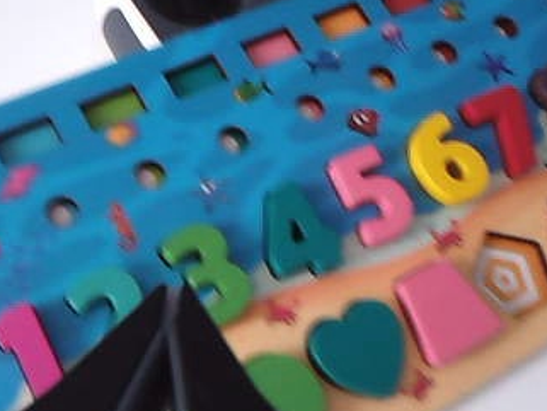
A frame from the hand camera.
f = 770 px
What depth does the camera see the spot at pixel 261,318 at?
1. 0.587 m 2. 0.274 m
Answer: 2
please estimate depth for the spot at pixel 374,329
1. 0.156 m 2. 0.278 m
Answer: 2
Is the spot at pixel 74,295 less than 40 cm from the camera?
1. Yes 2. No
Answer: 1
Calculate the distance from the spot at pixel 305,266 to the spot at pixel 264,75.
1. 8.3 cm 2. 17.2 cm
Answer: 1
